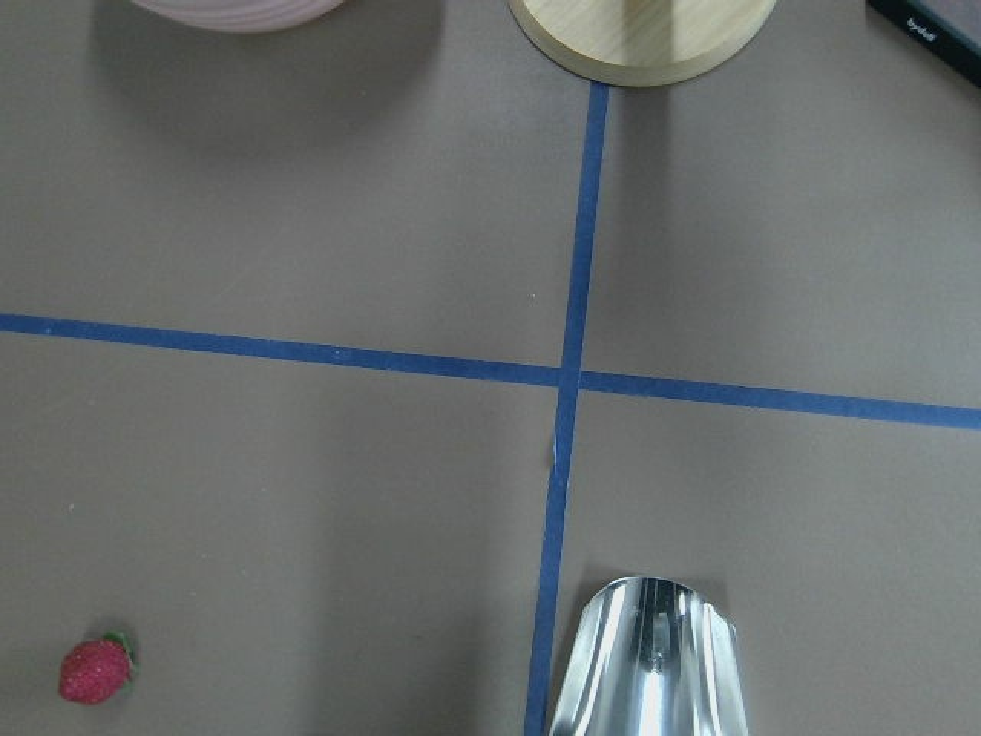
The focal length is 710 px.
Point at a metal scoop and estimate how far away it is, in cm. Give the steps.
Location: (652, 670)
Edge pixels: (570, 656), (736, 656)
Size in the image = 736 − 570 = 166 px
Real size ≈ 7.7 cm
Distance = focal length × real size ÷ size in the image = 710 × 7.7 ÷ 166 = 32.9 cm
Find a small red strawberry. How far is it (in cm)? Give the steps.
Location: (97, 667)
Edge pixels: (82, 643), (108, 696)
Size in the image = √((108 − 82)² + (696 − 643)²) = 59 px
Real size ≈ 3.0 cm
Distance = focal length × real size ÷ size in the image = 710 × 3.0 ÷ 59 = 36.1 cm
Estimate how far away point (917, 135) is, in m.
0.36
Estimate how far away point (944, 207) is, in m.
0.36
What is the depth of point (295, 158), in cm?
38.6
